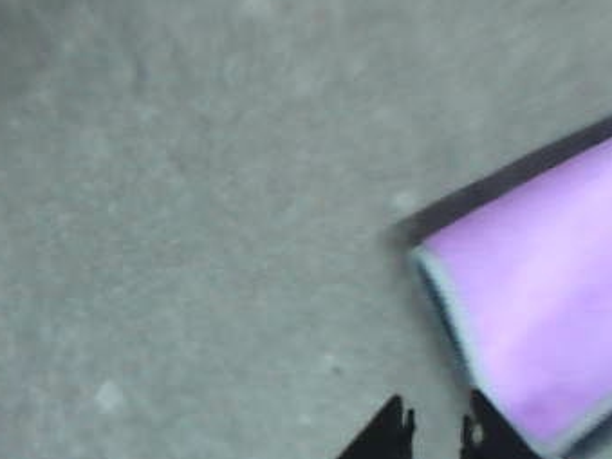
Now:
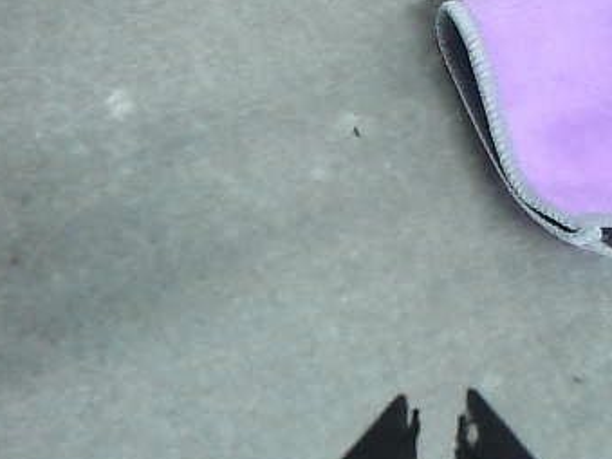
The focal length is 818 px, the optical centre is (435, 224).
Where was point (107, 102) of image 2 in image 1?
[96, 398]
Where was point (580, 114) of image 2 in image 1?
[544, 330]
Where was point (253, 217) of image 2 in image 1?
out of view
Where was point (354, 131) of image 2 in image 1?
[334, 371]
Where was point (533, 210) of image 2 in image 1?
hidden
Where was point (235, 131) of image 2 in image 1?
[223, 397]
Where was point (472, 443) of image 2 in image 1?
on the gripper
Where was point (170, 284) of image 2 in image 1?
out of view
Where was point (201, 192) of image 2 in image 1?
out of view
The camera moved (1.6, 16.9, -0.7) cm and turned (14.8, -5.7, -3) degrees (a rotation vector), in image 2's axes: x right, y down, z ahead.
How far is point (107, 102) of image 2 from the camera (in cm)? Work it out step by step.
In image 1: (96, 398)
Lens distortion: small
Without the rotation = (96, 398) rotated by (-14.8, 5.7, 3) degrees = (148, 608)
Shift in y = 608 − 102 = 506 px
Pixels from centre = 608 − 224 = 384 px
Depth = (focal length × move down − pixels from centre × move ahead) / shift = (818 × 16.9 − 384 × (-0.7)) / 506 = (13824.2 − (-268.8)) / 506 = 14093 / 506 = 27.9 cm
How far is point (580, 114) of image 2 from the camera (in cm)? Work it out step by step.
In image 1: (544, 330)
Lens distortion: small
Without the rotation = (544, 330) rotated by (-14.8, 5.7, 3) degrees = (628, 571)
Shift in y = 571 − 114 = 457 px
Pixels from centre = 571 − 224 = 347 px
Depth = (focal length × move down − pixels from centre × move ahead) / shift = (818 × 16.9 − 347 × (-0.7)) / 457 = (13824.2 − (-242.9)) / 457 = 14067.1 / 457 = 30.8 cm
